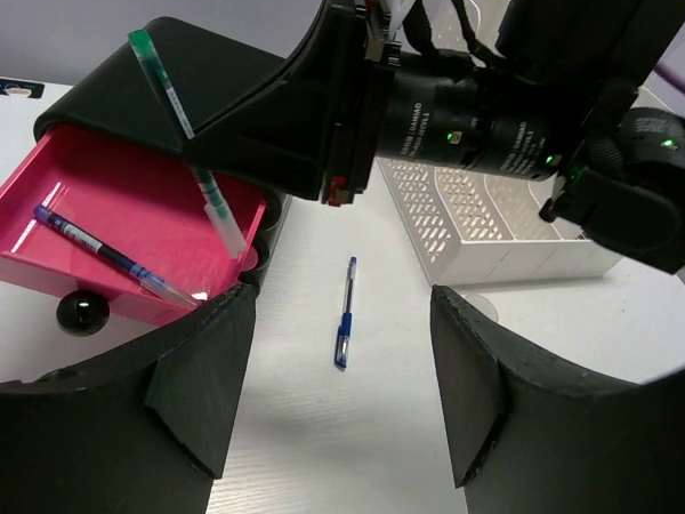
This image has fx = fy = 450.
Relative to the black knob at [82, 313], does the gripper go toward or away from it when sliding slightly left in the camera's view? toward
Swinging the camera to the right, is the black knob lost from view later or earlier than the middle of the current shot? earlier
